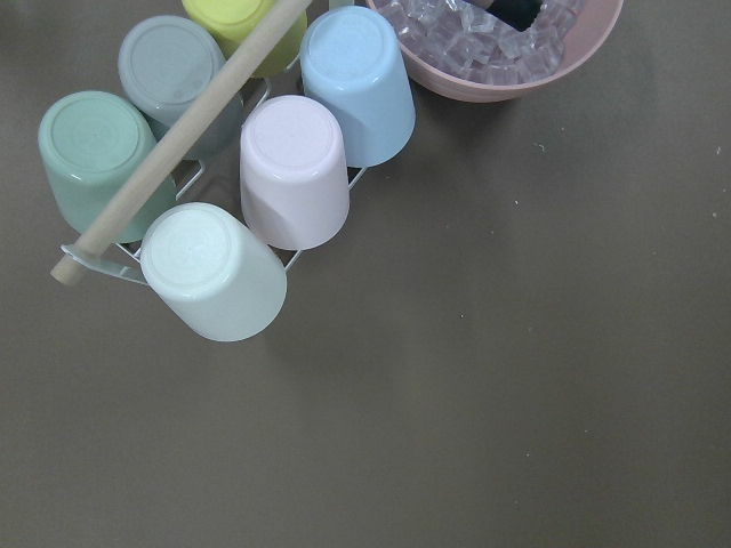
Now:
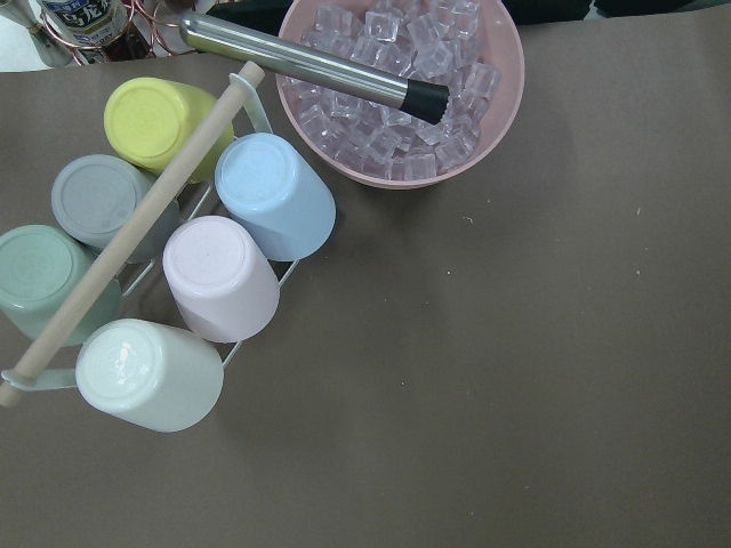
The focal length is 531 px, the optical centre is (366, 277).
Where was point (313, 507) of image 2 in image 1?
[362, 438]
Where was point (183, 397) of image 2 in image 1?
[252, 296]
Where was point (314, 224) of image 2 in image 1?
[397, 121]
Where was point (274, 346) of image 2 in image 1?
[328, 268]
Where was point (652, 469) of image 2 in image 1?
[716, 420]
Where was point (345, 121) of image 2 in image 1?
[422, 23]
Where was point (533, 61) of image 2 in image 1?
out of view
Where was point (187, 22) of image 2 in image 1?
out of view
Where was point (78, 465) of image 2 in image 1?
[113, 380]
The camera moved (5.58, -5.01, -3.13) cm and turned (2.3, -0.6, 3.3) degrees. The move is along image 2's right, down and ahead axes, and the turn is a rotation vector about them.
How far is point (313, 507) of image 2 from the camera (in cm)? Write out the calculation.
In image 1: (362, 438)
Lens distortion: small
With the camera's turn undone = (362, 438) rotated by (-2.3, 0.6, -3.3) degrees = (378, 461)
Disparity in x = 378 - 313 = 65 px
Pixels from centre = 378 - 366 = 12 px
Depth = (focal length * move right - pixels from centre * move ahead) / disparity = (531 * 5.58 - 12 * (-3.13)) / 65 = (2962.98 - (-37.56)) / 65 = 3000.54 / 65 = 46.2 cm
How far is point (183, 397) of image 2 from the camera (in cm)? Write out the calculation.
In image 1: (252, 296)
Lens distortion: small
With the camera's turn undone = (252, 296) rotated by (-2.3, 0.6, -3.3) degrees = (259, 324)
Disparity in x = 259 - 183 = 76 px
Pixels from centre = 259 - 366 = -107 px
Depth = (focal length * move right - pixels from centre * move ahead) / disparity = (531 * 5.58 - (-107) * (-3.13)) / 76 = (2962.98 - 334.91) / 76 = 2628.07 / 76 = 34.6 cm
